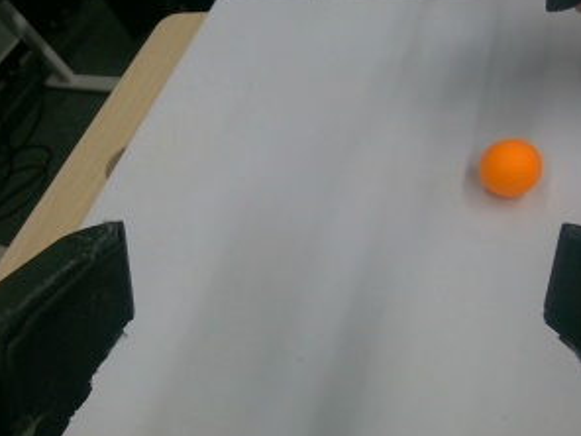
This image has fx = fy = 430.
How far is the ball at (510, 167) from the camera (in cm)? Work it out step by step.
Physical size ~ 4.0 cm
Edge pixels: (510, 138), (510, 197)
Size in the image = 197 - 138 = 59 px
Distance from the camera = focal length * physical size / size in the image = 430 * 4.0 / 59 = 29.2 cm
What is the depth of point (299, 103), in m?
0.41
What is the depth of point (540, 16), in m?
0.39
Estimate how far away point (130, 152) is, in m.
0.44
